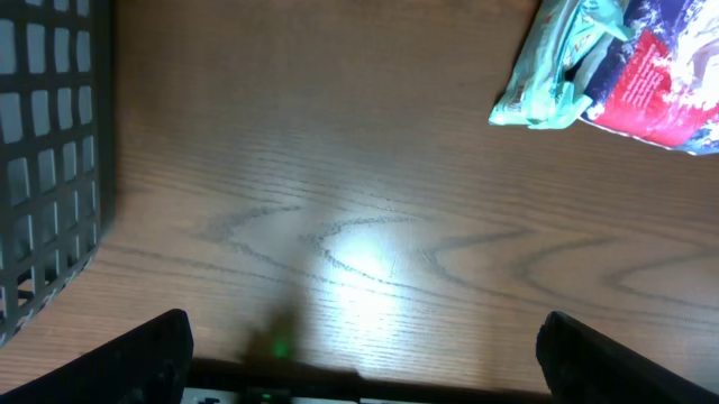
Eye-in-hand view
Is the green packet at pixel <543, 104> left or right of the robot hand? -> right
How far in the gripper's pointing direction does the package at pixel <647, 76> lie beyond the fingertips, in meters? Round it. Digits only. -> 0.19
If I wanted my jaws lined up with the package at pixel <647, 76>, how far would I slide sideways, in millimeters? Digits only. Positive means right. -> +197
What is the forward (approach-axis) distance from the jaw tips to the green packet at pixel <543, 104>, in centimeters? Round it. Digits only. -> 19
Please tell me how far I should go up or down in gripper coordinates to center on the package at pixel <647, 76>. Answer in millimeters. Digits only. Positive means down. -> -41
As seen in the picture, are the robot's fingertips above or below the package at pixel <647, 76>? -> below
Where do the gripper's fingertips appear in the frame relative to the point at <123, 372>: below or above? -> above
